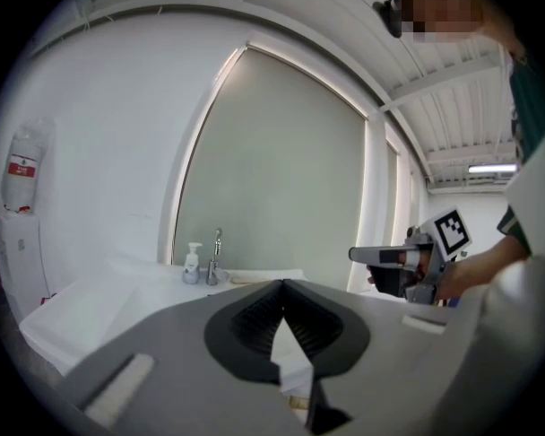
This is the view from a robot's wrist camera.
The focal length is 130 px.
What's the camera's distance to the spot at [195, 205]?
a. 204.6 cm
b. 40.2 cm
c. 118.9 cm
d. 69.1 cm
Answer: d
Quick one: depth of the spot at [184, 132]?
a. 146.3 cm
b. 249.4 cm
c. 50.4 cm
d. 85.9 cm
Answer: c
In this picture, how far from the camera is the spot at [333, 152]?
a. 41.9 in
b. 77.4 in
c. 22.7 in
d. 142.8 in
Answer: a
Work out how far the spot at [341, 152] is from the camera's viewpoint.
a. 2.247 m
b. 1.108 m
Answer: b
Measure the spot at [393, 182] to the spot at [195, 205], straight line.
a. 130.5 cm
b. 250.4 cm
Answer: b
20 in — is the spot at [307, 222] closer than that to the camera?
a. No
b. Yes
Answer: a
